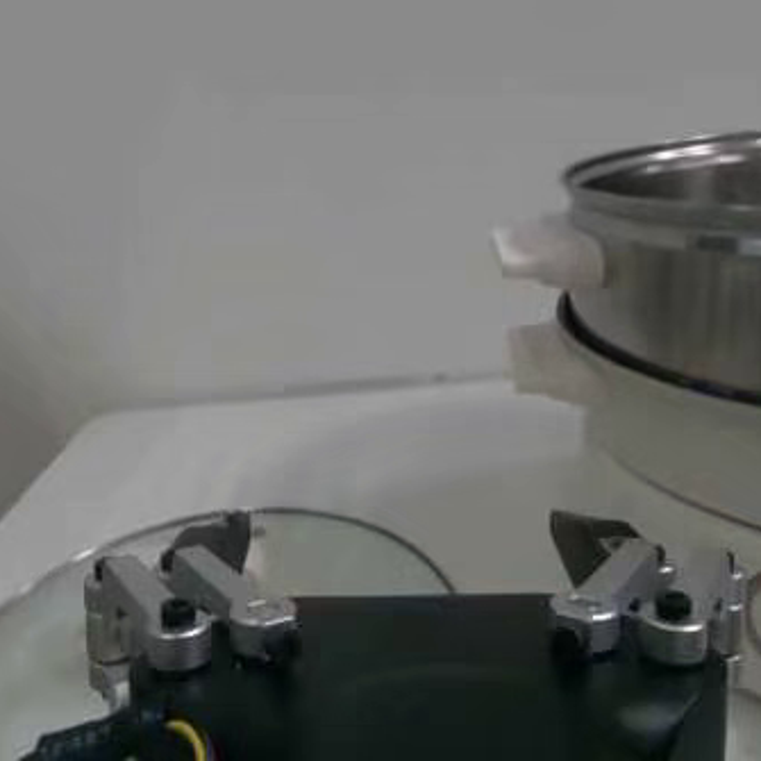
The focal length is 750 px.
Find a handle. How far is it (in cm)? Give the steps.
Position in the image: (550, 255)
Endpoints: (496, 252), (603, 252)
Apparent size = 603 - 496 = 107 px
Actual size ≈ 4.7 cm
Distance = focal length * actual size / apparent size = 750 * 4.7 / 107 = 32.9 cm
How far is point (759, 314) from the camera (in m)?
0.260
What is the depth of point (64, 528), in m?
0.535
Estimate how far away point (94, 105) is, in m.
0.646
